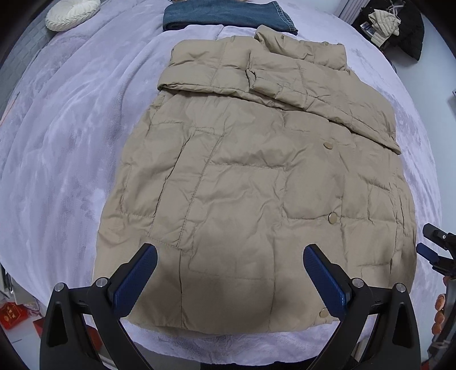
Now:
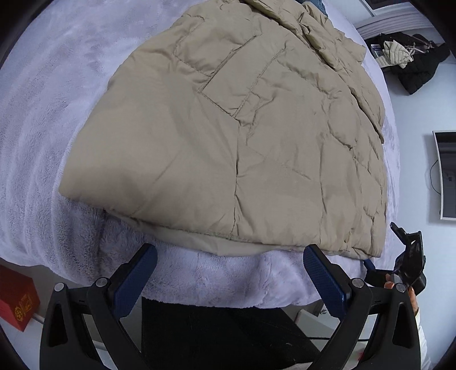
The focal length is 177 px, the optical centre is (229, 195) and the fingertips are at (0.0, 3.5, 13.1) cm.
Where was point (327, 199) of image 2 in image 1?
[280, 292]
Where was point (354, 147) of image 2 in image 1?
[338, 207]
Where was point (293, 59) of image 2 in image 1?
[229, 147]
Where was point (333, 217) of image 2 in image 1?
[289, 306]
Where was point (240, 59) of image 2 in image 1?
[173, 185]
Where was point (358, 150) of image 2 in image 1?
[346, 206]
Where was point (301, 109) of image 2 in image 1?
[244, 210]
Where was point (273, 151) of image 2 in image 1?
[214, 267]
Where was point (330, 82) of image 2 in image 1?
[282, 149]
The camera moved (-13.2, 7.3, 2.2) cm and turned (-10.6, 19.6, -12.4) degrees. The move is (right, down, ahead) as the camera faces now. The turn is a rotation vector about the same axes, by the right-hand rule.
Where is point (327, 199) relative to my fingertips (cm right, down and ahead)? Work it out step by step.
In image 1: (280, 292)
Lens distortion: large, but it mostly cancels out here
Corrected for the turn = (280, 292) rotated by (10.6, -19.6, 12.4) degrees = (200, 253)
Shift in x = 200 - 327 = -127 px
Pixels from centre = 200 - 229 = -29 px
Depth = (focal length * move right - pixels from centre * move ahead) / shift = (177 * (-13.2) - (-29) * 2.2) / (-127) = (-2336.4 - (-63.8)) / (-127) = -2272.6 / (-127) = 17.9 cm
Right of the camera ≈ 11.1 cm
Down from the camera ≈ 0.5 cm
From the fingertips = (right, down, depth) - fingertips = (11.1, 0.5, 17.9) - (0.0, 3.5, 13.1) = (11.1, -3.0, 4.8) cm
Between the fingers? no
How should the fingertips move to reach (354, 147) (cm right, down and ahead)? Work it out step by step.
In image 1: (338, 207)
Lens distortion: too large to triangulate
Estimated depth ≈ 22.2 cm
Right of the camera ≈ 19.8 cm
Down from the camera ≈ -7.6 cm
From the fingertips = (right, down, depth) - fingertips = (19.8, -7.6, 22.2) - (0.0, 3.5, 13.1) = (19.8, -11.1, 9.1) cm
Between the fingers? no
